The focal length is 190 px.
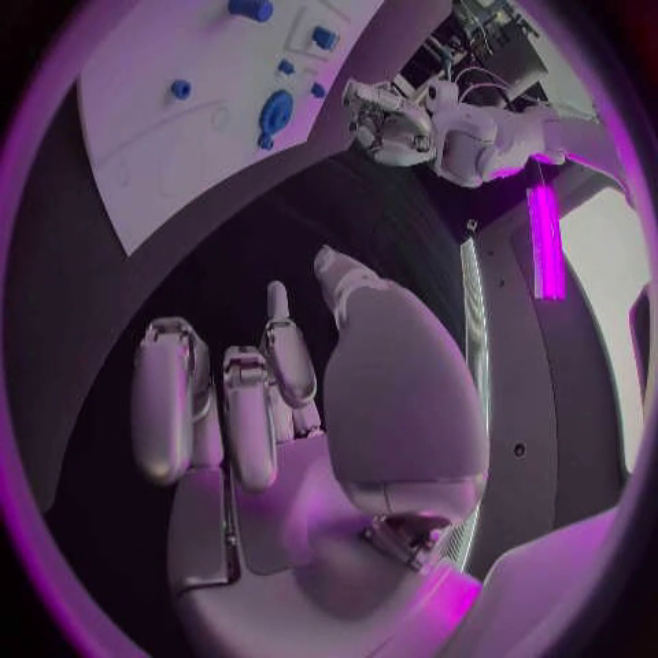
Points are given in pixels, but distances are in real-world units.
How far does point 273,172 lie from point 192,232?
0.699ft

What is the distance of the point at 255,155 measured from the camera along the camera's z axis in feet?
0.814

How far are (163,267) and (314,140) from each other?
0.425 m

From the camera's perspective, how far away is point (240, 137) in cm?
18.9

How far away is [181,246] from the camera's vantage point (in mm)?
239

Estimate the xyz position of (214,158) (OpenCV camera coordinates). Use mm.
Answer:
(-146, -181, 177)

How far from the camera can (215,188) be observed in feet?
0.754

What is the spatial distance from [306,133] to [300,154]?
0.239 feet

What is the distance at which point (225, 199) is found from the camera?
0.273 m

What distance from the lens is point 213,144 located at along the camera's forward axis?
6.23 inches

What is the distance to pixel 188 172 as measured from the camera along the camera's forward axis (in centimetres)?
15.4

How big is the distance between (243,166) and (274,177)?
0.151 meters

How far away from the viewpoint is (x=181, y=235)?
22.4cm

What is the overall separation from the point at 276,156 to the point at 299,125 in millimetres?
71

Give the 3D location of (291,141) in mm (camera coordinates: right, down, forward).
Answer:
(-70, -311, 303)

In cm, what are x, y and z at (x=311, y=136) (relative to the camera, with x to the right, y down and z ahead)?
(-3.2, -38.0, 35.8)

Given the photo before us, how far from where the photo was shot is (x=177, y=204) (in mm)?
171
